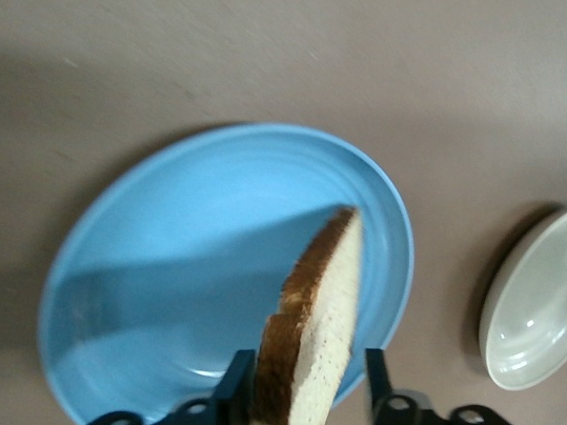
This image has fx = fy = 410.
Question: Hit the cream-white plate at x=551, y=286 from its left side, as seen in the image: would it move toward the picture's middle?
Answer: No.

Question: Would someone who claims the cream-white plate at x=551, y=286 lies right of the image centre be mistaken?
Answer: No.

